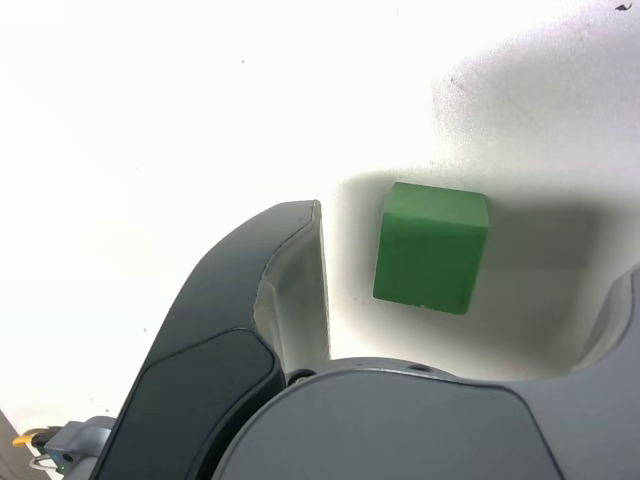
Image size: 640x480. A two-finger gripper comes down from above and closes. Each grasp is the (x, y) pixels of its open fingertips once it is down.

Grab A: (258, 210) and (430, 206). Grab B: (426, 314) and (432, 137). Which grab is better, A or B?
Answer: B

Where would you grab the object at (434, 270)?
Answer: [[363, 225], [500, 245]]

